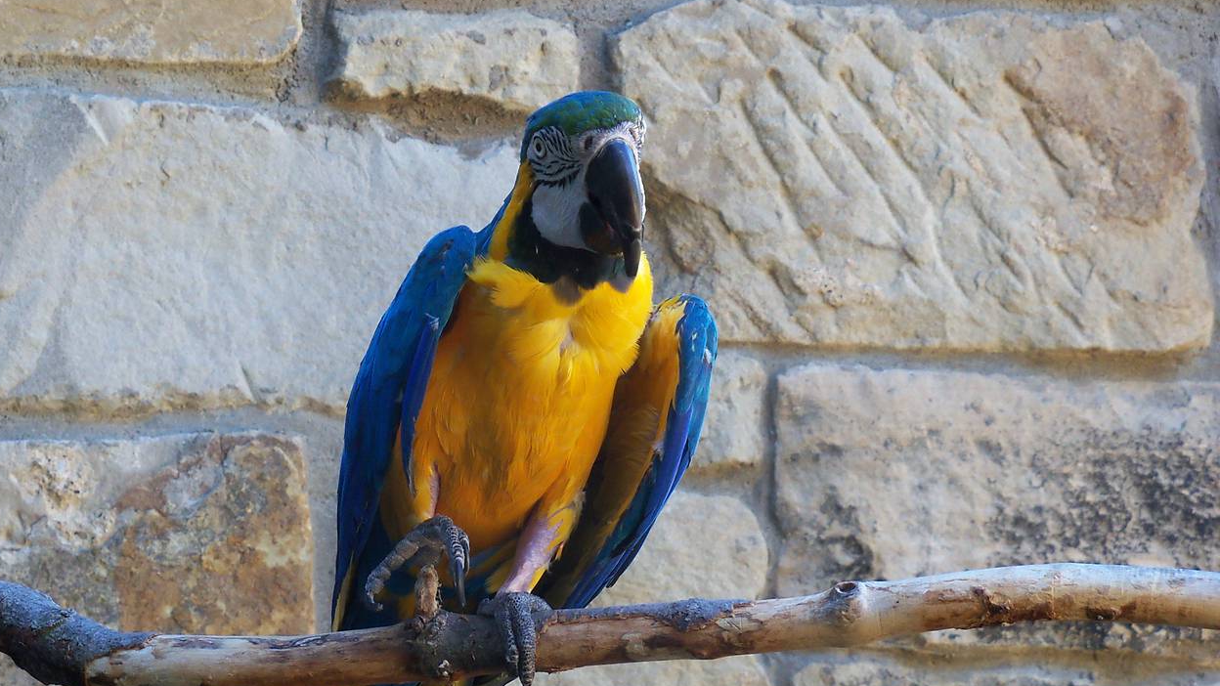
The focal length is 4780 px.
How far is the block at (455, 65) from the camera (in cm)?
296.9
